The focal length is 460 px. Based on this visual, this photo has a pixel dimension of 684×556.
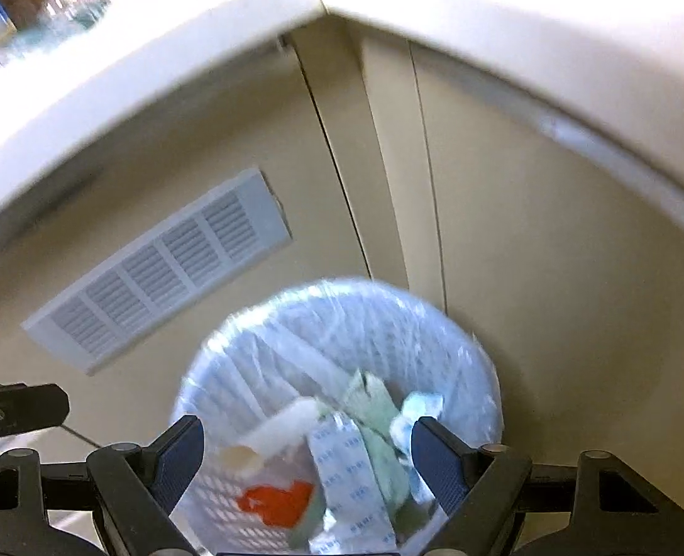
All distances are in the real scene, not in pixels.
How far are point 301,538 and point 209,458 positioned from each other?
0.102m

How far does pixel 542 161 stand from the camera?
224mm

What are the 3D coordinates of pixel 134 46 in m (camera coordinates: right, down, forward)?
(-0.116, -0.136, 0.228)

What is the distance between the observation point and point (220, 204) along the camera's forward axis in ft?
1.163

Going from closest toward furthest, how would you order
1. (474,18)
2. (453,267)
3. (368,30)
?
(474,18) → (368,30) → (453,267)

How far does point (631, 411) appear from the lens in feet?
0.821

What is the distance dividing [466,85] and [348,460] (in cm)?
29.8

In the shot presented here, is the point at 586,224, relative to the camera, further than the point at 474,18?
Yes

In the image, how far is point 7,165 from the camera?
221mm

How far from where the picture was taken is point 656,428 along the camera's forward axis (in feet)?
0.758

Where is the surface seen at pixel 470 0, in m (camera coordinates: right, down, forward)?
(0.055, -0.116, 0.167)

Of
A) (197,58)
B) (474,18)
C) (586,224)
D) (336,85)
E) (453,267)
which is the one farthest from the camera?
(453,267)

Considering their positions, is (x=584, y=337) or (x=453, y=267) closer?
(x=584, y=337)

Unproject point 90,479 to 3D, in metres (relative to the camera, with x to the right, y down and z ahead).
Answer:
(-0.047, 0.038, 0.073)

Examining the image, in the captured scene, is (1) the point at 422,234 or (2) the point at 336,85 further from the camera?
(1) the point at 422,234

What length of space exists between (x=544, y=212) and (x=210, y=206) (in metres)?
0.239

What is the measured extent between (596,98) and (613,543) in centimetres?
14.6

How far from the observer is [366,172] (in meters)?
0.413

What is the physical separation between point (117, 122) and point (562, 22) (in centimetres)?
24.1

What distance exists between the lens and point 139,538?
5.6 cm

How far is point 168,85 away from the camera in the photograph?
25.4 cm

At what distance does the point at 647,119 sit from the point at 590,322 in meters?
0.160

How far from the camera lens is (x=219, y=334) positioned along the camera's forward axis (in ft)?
1.285
